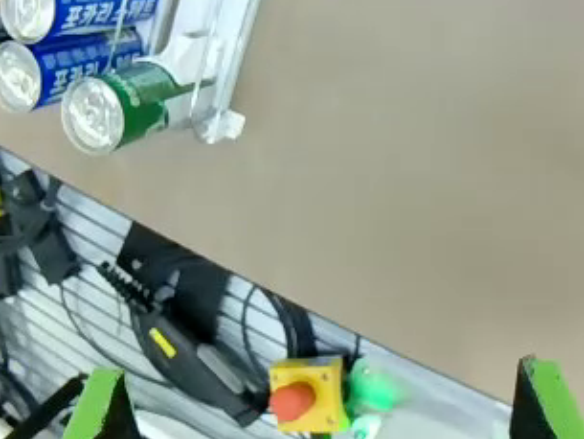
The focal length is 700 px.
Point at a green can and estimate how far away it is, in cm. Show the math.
Pixel: (112, 110)
Opposite edges: (117, 71), (138, 139)
Span in pixels = sqrt((138 - 117)**2 + (139 - 71)**2) = 71 px
Real span ~ 4.7 cm
Depth = focal length * real span / span in pixels = 700 * 4.7 / 71 = 46.3 cm
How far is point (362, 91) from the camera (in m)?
0.523
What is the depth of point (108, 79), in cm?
43.3
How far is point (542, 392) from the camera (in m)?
0.122
